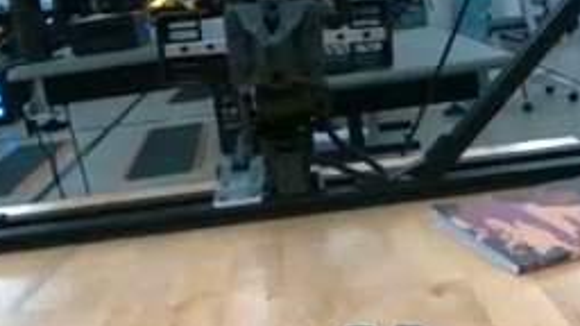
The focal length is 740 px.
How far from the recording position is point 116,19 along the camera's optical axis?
123.8 cm

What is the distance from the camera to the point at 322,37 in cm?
57.5

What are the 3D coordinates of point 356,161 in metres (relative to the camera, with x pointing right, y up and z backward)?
(0.079, 0.000, -0.865)

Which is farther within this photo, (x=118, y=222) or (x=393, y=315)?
(x=118, y=222)

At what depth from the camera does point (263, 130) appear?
75.9 centimetres

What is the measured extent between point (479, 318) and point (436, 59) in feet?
2.584

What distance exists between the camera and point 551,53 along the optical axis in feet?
2.493

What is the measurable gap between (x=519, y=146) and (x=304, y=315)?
44.7 centimetres

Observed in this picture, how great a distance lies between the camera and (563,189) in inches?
28.94

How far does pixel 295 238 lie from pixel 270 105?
5.18 inches

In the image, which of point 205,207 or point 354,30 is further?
point 205,207

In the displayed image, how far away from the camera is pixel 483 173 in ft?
2.568

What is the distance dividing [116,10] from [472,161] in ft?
2.416

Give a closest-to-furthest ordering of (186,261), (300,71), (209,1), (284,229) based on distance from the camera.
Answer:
(300,71)
(209,1)
(186,261)
(284,229)

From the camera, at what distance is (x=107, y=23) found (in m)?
1.237

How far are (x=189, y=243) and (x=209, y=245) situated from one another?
0.089ft

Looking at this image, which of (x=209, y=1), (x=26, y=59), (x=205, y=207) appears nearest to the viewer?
(x=209, y=1)

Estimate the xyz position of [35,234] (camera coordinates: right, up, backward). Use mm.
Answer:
(-273, -78, -794)

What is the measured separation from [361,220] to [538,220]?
0.175 m

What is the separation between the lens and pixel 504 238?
2.051 ft

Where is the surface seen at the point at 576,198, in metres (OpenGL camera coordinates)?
(0.277, -0.034, -0.700)

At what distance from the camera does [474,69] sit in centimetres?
118.5

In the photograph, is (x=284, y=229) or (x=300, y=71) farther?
(x=284, y=229)
